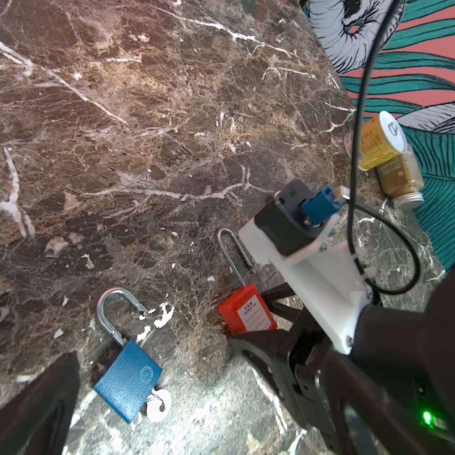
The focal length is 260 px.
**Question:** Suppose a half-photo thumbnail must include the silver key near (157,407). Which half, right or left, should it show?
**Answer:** left

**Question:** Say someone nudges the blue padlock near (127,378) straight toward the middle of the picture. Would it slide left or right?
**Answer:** right

